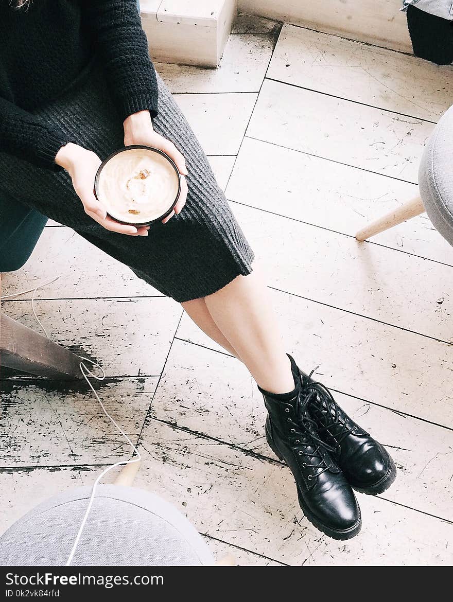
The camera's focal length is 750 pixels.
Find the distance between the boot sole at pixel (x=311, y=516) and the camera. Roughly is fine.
around 1.4 m
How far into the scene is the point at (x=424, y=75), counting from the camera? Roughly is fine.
around 1.9 m
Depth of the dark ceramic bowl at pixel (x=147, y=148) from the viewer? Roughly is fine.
around 1.1 m
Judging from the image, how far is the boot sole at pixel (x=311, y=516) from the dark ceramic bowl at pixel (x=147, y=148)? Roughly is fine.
around 0.8 m
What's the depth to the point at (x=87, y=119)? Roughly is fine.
around 1.3 m
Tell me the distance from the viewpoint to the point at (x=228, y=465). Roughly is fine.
around 1.5 m
